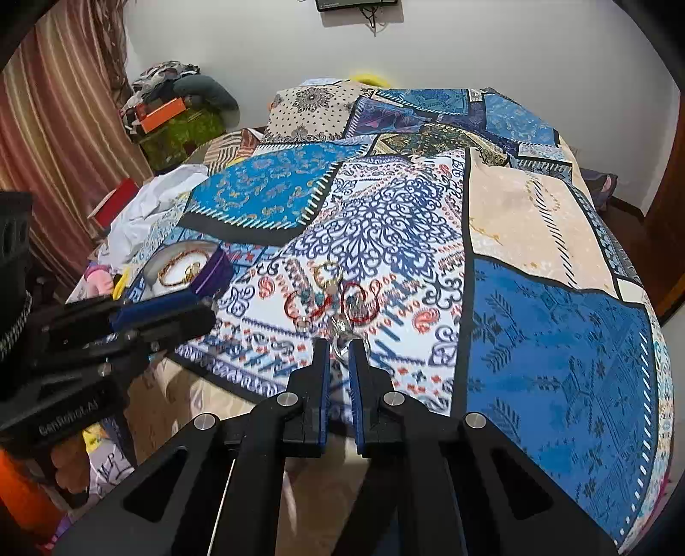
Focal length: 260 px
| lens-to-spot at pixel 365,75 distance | 43.1 inches |
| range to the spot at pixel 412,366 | 5.0 inches |
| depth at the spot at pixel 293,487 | 3.2 inches |
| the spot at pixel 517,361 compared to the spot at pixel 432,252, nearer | the spot at pixel 517,361 |
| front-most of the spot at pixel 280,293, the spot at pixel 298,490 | the spot at pixel 298,490 |
